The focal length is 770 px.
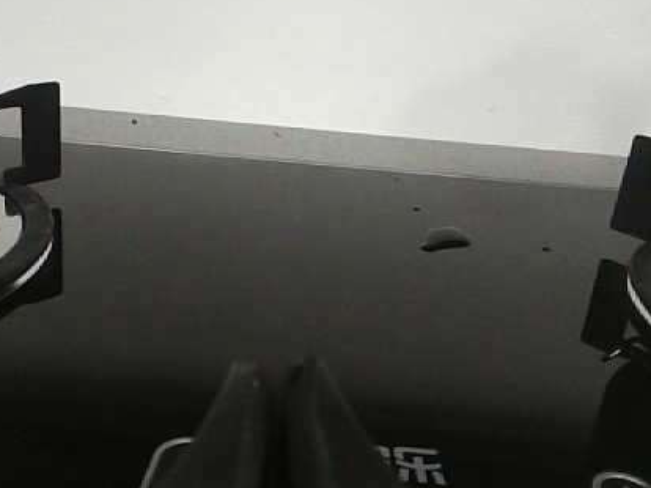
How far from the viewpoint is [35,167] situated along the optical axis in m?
0.384

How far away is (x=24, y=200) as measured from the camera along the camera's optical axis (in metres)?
0.369

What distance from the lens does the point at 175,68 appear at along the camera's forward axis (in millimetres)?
543

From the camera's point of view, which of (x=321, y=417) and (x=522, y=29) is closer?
(x=321, y=417)

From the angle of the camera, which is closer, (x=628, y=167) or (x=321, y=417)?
(x=321, y=417)

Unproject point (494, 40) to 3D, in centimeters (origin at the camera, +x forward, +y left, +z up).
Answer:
(54.6, -11.8, 14.3)

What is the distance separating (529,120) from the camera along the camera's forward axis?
572 millimetres

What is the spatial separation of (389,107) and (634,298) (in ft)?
0.861

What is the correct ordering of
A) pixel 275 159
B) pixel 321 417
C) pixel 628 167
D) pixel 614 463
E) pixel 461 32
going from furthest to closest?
pixel 461 32
pixel 275 159
pixel 628 167
pixel 614 463
pixel 321 417

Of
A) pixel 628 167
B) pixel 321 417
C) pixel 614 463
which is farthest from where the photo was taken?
pixel 628 167

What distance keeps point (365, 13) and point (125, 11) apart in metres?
0.167

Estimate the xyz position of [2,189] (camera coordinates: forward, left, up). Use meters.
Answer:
(0.378, 0.161, 0.027)

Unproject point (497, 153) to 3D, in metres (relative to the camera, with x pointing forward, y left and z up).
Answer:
(0.558, -0.122, 0.065)

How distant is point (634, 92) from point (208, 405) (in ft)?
1.411

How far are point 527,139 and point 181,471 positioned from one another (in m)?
0.531

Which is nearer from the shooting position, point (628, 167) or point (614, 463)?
point (614, 463)

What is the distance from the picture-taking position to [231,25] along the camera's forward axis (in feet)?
1.746

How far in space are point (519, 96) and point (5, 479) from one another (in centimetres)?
44.8

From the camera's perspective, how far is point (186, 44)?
0.537m

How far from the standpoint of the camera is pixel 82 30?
0.528 meters

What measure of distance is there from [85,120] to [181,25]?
0.309 ft

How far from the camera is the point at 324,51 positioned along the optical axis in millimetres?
544

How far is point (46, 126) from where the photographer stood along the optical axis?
0.380 metres
